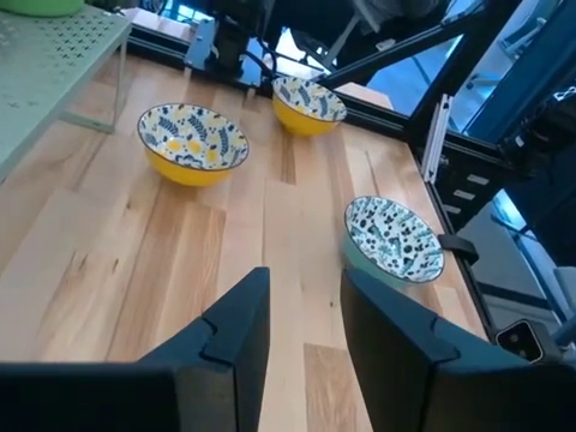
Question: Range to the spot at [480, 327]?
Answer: roughly 45.8 cm

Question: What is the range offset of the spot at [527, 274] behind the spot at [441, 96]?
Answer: roughly 152.4 cm

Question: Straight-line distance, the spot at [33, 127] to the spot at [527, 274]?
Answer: roughly 249.1 cm

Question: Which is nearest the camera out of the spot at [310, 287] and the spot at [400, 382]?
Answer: the spot at [400, 382]

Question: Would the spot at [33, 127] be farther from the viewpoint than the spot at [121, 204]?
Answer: no

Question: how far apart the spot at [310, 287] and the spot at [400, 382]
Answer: roughly 33.9 cm

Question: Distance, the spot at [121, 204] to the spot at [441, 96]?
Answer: roughly 54.8 cm

